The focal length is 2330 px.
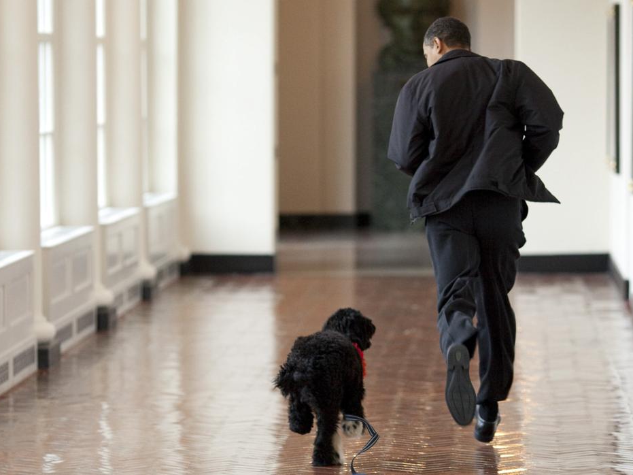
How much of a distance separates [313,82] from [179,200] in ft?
30.1

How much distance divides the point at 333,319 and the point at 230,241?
12977mm

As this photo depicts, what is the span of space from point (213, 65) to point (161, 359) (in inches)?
312

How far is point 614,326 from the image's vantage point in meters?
16.3

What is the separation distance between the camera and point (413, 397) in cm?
1226

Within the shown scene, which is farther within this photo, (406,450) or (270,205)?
(270,205)

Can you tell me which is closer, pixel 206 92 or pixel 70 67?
pixel 70 67

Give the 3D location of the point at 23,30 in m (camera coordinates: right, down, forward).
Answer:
(-1.67, -1.18, 13.28)

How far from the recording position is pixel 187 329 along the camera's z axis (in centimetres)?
1652

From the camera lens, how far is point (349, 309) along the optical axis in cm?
941

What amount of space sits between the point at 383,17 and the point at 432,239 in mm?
21888

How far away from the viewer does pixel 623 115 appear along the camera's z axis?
1894 cm

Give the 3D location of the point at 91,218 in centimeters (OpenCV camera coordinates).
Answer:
(-156, -13, 1617)

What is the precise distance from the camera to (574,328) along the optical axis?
16302 millimetres

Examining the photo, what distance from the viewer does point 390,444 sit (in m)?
10.3

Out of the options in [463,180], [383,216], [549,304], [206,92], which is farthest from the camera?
[383,216]

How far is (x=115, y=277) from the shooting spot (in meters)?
17.5

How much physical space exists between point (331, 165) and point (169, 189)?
9.72 meters

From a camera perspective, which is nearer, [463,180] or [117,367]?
[463,180]

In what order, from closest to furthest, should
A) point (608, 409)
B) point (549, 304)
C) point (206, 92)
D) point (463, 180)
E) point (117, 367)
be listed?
point (463, 180)
point (608, 409)
point (117, 367)
point (549, 304)
point (206, 92)

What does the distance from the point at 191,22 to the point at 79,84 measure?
6231 mm

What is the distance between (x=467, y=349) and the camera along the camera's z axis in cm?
861

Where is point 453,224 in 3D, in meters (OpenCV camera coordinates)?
(0.54, -0.05, 9.22)
